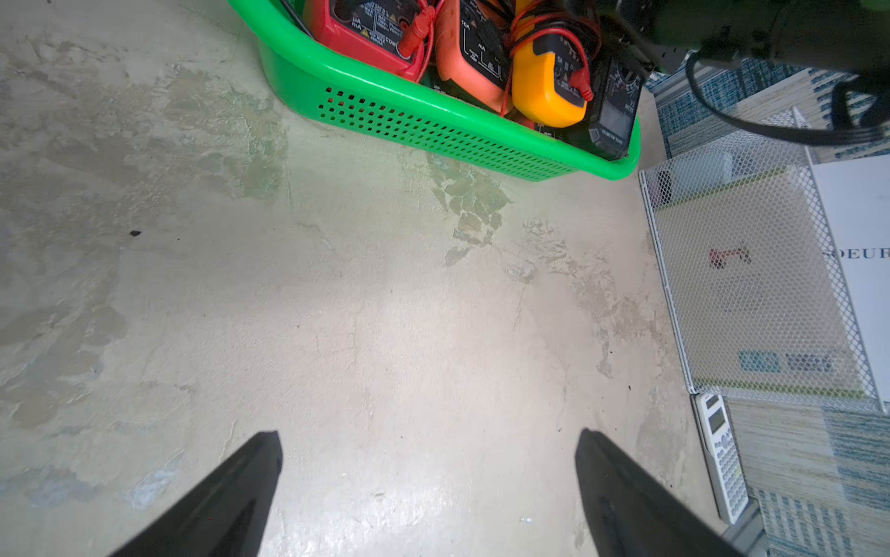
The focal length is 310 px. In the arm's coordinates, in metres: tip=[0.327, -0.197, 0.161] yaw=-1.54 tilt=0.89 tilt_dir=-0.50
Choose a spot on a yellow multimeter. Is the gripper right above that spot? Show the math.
Yellow multimeter: at (548, 99)
Going straight down, the gripper lands at: (320, 401)
Gap right in the picture: about 0.111 m
Gap up in the picture: about 0.189 m
Picture right, in the arm's axes = (cos(yaw), sin(yaw)) = (cos(-1.54), sin(-1.54)) = (0.031, -1.000)
Picture up, in the arm's axes = (-sin(yaw), cos(yaw)) = (1.000, 0.031)
Move = gap right * picture right + gap up * picture up = 0.111 * (0.031, -1.000) + 0.189 * (1.000, 0.031) = (0.192, -0.105) m
Target = tip + move = (0.327, -0.197) + (0.192, -0.105) = (0.519, -0.302) m
Distance to move = sqrt(0.192^2 + (-0.105)^2) = 0.219 m
Lined up (within 0.02 m)? 0.219 >= 0.02, so no
